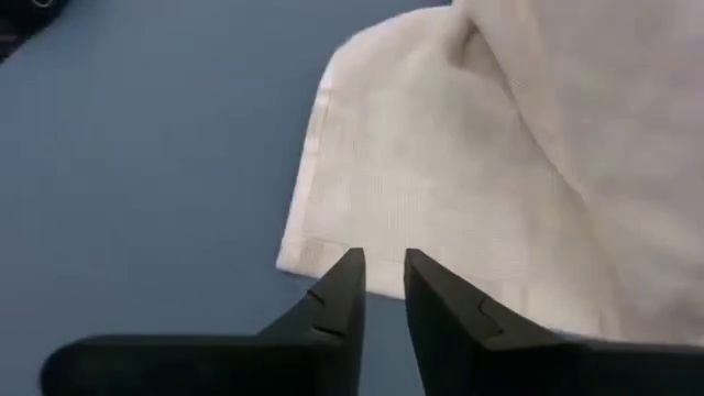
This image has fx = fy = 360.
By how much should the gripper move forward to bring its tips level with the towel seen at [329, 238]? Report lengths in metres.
About 0.040 m
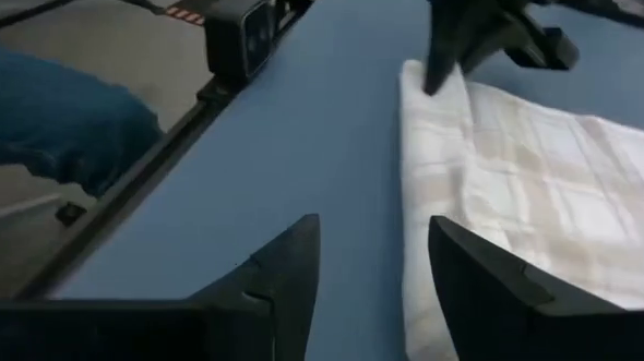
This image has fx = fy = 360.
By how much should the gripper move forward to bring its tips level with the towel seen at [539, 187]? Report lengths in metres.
About 0.126 m
